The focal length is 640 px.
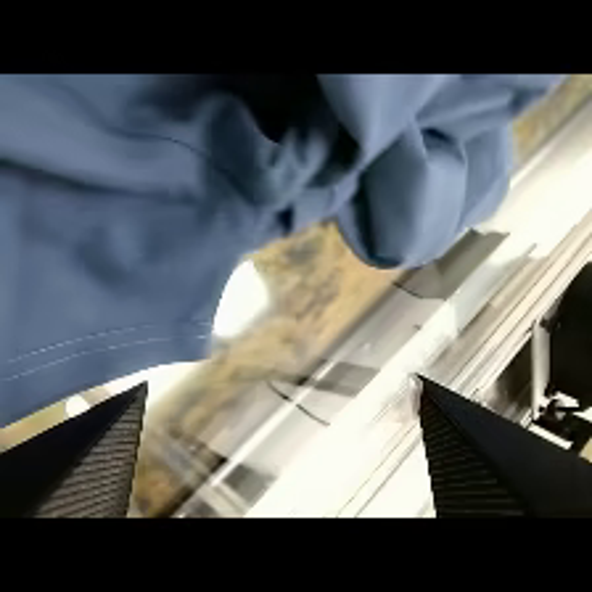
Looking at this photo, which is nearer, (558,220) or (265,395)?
(265,395)

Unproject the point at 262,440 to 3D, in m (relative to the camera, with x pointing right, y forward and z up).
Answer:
(-0.008, 0.403, -0.085)

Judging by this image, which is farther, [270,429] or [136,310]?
[270,429]

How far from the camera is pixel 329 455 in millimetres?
444

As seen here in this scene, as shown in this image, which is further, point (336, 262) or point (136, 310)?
point (336, 262)

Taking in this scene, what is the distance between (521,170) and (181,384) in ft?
1.188

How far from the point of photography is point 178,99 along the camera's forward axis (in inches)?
10.13

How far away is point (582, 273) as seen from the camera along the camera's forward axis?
23.73 inches

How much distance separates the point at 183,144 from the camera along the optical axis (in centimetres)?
26.5

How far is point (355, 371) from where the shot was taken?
44.3cm

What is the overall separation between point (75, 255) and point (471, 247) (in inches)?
13.89

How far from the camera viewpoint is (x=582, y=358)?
0.599 m

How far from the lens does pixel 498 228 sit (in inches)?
20.60

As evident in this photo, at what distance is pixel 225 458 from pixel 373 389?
0.413ft

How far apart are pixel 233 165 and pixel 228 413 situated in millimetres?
161

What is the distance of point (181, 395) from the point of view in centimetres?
35.2

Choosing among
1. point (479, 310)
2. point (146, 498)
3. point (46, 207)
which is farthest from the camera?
point (479, 310)

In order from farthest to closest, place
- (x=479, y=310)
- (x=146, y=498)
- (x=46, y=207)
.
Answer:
(x=479, y=310)
(x=146, y=498)
(x=46, y=207)

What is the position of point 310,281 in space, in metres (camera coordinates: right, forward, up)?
(0.022, 0.394, 0.015)

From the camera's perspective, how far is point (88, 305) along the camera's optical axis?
262 millimetres

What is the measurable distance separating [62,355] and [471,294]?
0.350 m

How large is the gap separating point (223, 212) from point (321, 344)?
15.6cm

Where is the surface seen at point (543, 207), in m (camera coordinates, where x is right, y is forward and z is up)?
(0.231, 0.547, 0.085)
